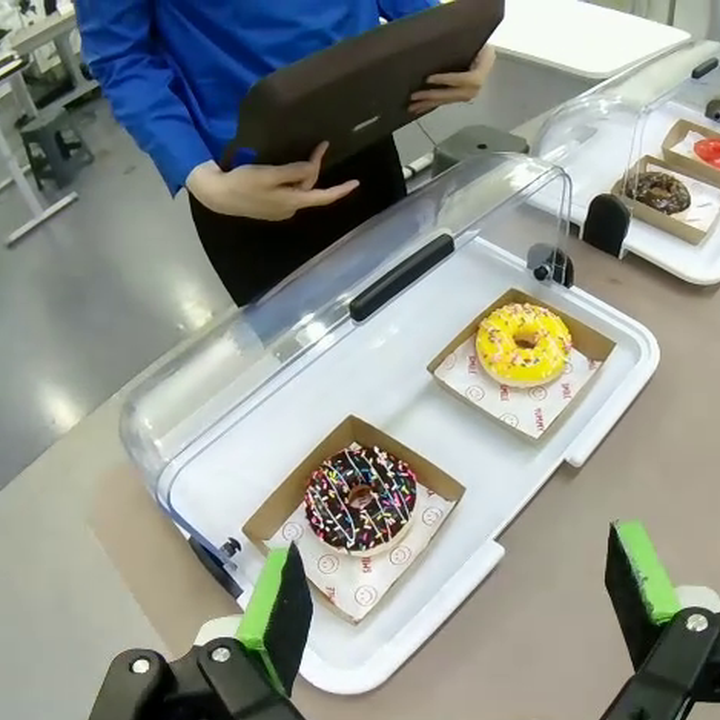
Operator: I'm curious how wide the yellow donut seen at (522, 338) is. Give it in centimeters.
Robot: 9.3 cm
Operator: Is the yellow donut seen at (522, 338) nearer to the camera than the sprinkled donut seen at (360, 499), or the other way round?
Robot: the sprinkled donut
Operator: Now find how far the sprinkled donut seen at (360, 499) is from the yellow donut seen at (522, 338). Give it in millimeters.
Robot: 233 mm
